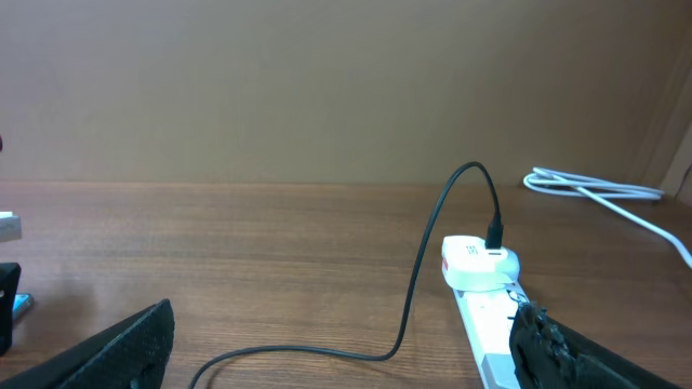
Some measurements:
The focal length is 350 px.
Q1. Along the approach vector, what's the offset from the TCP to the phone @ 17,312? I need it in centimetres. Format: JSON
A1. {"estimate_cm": 19.1}

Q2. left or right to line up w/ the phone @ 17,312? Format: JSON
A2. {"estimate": "left"}

